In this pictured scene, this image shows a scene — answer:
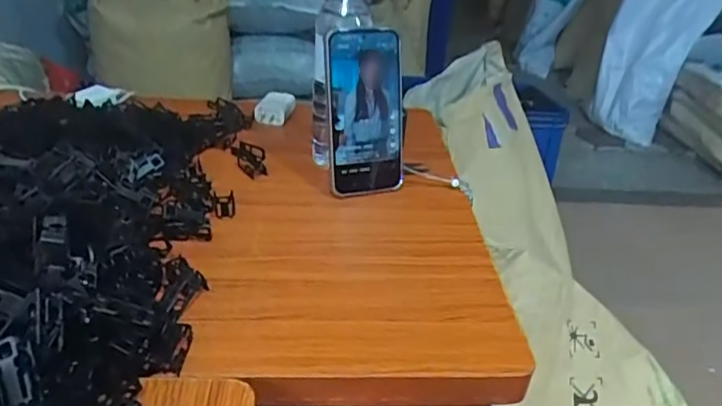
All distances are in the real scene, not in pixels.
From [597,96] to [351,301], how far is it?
77.06 inches

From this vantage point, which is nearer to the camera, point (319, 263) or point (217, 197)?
point (319, 263)

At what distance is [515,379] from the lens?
0.41 m

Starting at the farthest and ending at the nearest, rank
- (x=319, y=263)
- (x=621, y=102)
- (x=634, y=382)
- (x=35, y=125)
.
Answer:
1. (x=621, y=102)
2. (x=634, y=382)
3. (x=35, y=125)
4. (x=319, y=263)

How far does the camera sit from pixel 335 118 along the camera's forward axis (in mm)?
578

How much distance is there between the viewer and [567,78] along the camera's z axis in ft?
8.58

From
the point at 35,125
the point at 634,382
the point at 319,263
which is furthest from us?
the point at 634,382

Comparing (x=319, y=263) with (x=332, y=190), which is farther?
(x=332, y=190)

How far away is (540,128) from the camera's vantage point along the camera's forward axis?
5.236 feet

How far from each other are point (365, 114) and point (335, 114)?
0.03m

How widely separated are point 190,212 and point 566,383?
0.53 m

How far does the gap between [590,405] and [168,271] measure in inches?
22.54

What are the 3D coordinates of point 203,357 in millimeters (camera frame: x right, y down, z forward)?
(-111, 109, 405)

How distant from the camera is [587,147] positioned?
7.334 feet

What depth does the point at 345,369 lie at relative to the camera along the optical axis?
15.95 inches

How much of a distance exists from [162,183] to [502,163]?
2.444 feet

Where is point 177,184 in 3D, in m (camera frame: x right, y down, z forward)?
(-0.188, -0.019, 0.588)

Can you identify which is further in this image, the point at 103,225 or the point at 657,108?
the point at 657,108

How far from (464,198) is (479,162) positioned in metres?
0.53

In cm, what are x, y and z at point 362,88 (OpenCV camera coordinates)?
(0.2, -11.9, 59.7)

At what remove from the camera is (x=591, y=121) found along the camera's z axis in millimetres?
2463

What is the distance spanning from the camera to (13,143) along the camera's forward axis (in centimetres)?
56.1

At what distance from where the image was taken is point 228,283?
1.554ft
